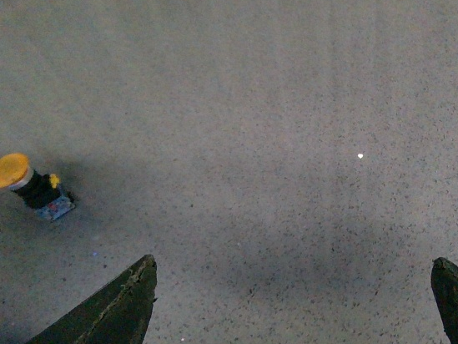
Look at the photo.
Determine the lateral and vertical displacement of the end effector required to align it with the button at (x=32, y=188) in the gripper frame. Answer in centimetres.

Left 23.3 centimetres, down 8.5 centimetres.

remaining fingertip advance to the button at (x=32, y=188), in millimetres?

About 198 millimetres.

